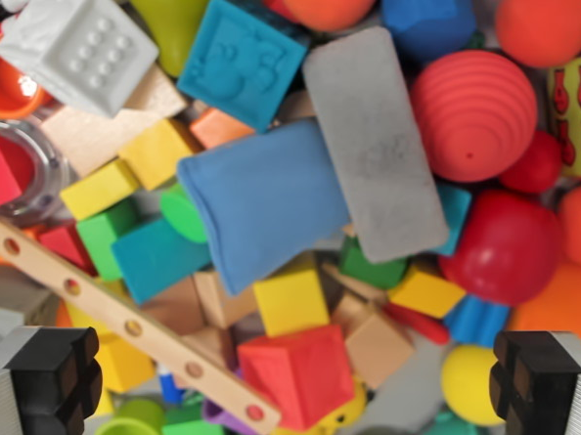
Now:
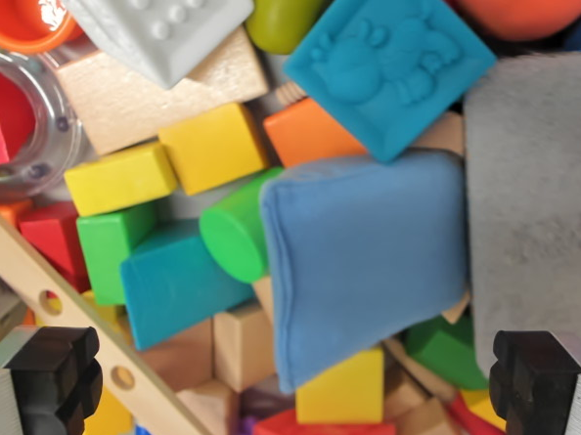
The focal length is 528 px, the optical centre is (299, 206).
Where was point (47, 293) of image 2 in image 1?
[68, 281]
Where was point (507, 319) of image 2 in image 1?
[370, 218]
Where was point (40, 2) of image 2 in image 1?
[19, 81]
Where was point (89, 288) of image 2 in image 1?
[97, 273]
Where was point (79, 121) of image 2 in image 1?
[64, 158]
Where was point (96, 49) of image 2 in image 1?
[63, 104]
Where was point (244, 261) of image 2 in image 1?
[195, 226]
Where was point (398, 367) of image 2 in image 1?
[341, 287]
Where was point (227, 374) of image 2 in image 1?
[213, 318]
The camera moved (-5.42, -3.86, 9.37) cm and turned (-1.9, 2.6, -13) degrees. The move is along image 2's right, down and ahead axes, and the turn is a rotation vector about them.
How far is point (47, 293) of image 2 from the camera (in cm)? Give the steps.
In image 1: (68, 281)
Lens distortion: too large to triangulate
Depth ≈ 24.6 cm
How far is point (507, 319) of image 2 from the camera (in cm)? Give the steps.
In image 1: (370, 218)
Lens distortion: small
With the camera's turn undone = (370, 218) rotated by (1.9, -2.6, 13) degrees = (343, 213)
Disparity in x = 343 - 507 = -164 px
Pixels from centre = 343 - 299 = 44 px
Depth = (focal length × move right - pixels from centre × move ahead) / disparity = (528 × (-5.42) - 44 × 9.37) / (-164) = (-2861.76 - 412.28) / (-164) = -3274.04 / (-164) = 20.0 cm
